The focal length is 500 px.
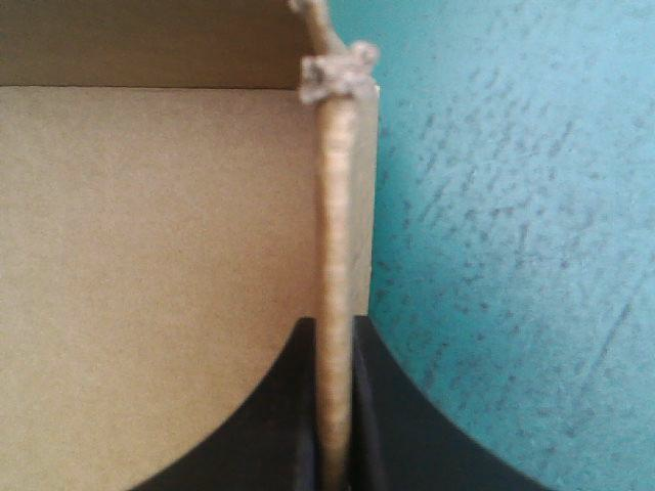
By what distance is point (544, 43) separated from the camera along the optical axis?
19.7 cm

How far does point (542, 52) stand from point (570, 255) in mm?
79

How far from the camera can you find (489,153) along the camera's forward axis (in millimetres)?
199

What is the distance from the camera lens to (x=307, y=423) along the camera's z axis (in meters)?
0.076

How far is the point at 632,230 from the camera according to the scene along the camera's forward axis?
185 millimetres

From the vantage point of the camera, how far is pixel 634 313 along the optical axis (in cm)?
18.3

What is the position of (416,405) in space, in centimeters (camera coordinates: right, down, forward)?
(1.4, 3.0, 8.2)

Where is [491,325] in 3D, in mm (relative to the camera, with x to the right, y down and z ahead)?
(63, 40, 194)

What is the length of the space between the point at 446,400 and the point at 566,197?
8.9cm

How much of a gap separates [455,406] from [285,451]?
0.475 ft

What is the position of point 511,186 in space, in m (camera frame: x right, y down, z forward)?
(0.071, -0.014, 0.196)

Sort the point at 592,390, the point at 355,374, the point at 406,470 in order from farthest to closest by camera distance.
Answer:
the point at 592,390 > the point at 355,374 > the point at 406,470

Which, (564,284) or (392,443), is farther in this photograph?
(564,284)

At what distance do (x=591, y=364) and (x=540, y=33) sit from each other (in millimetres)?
126

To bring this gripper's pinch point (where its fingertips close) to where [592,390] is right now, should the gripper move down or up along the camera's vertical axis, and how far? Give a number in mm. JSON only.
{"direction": "down", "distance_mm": 29}

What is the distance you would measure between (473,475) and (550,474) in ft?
0.500

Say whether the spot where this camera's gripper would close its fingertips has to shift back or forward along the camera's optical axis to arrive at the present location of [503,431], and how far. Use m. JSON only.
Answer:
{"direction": "forward", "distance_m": 0.068}

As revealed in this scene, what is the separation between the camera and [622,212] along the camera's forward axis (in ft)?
0.611

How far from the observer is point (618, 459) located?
7.14 inches

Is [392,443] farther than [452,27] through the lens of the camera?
No

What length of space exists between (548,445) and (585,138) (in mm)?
114

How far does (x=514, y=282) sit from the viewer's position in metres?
0.193

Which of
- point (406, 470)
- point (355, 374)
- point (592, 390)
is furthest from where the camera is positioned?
point (592, 390)

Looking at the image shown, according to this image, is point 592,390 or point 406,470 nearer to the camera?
point 406,470

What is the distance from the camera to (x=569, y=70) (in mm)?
194

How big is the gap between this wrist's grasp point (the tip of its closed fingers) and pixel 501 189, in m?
0.109

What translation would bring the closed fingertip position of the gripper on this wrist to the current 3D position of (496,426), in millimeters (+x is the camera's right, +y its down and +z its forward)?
(63, 45, 69)
